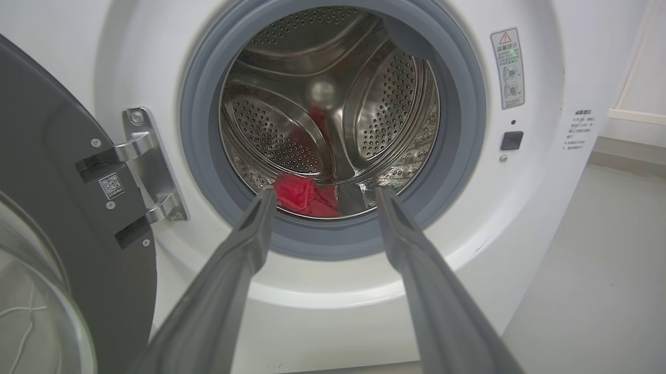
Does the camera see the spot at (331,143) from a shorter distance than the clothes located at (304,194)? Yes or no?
no
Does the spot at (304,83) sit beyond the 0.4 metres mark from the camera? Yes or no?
yes
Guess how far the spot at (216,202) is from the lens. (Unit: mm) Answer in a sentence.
The depth of the spot at (216,202) is 321 millimetres.
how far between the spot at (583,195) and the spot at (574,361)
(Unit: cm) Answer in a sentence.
From the spot at (583,195) to the spot at (574,361) it is 76.7 centimetres.
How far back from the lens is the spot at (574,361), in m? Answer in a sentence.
The z-distance from the camera to the spot at (574,361) is 0.498 metres.
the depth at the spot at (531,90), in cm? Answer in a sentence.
The spot at (531,90) sits 27.3 centimetres from the camera.
